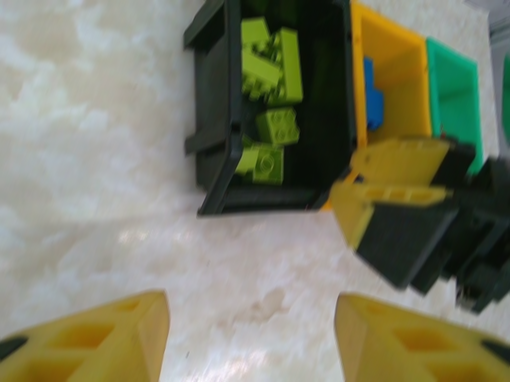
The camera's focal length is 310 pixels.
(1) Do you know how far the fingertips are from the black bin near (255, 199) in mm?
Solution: About 156 mm.
